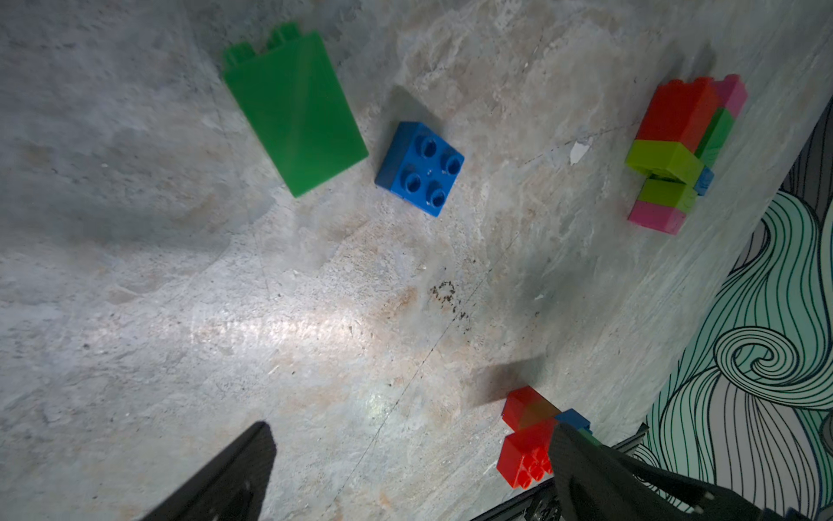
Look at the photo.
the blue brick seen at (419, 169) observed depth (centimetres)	14
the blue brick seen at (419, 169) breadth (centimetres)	4
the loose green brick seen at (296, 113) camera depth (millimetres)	96
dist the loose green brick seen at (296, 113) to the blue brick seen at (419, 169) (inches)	2
